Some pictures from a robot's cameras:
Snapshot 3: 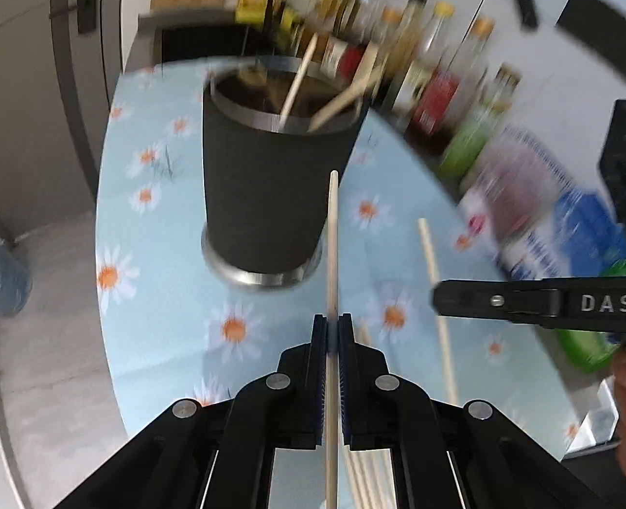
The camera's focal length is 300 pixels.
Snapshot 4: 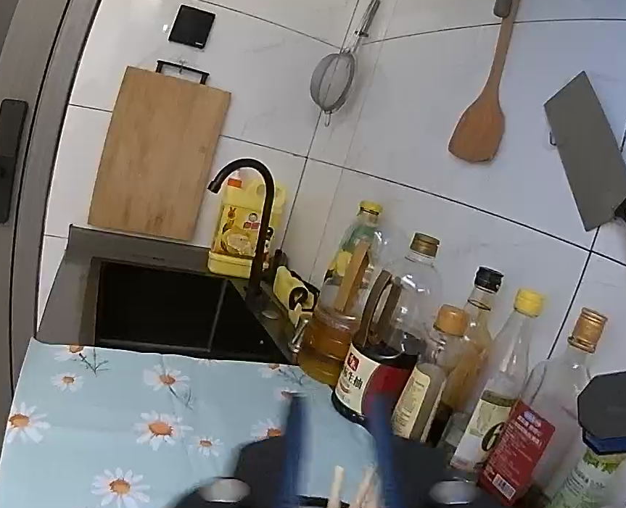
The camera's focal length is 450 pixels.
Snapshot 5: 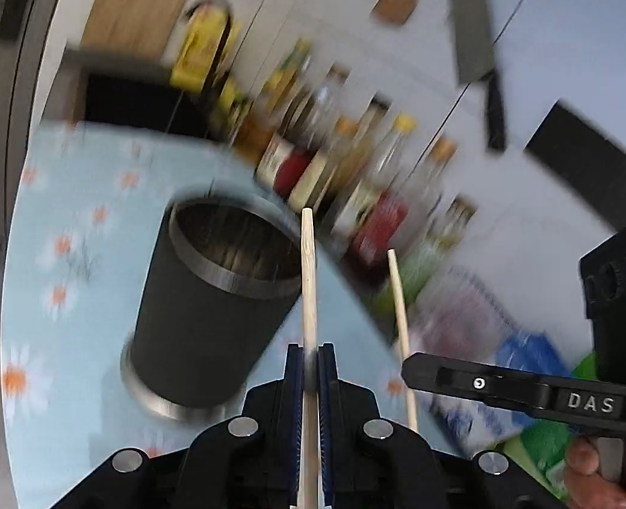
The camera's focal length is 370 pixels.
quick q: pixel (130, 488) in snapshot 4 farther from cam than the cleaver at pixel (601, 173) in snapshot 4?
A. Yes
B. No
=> B
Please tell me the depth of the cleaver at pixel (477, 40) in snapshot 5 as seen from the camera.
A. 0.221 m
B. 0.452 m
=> B
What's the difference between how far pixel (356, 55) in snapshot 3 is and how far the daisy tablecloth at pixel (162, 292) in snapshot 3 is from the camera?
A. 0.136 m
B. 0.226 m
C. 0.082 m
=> B
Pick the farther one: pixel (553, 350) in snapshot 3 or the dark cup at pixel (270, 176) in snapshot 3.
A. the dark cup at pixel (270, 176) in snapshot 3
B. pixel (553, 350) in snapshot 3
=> B
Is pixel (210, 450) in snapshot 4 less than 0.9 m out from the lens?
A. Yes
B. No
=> A
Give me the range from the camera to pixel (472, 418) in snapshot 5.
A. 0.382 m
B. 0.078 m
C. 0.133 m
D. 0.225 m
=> A
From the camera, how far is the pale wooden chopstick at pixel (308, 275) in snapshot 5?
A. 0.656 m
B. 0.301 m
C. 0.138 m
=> C
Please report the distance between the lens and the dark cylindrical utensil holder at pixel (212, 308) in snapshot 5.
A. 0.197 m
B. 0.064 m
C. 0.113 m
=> A
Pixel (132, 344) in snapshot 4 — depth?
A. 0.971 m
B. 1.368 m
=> A
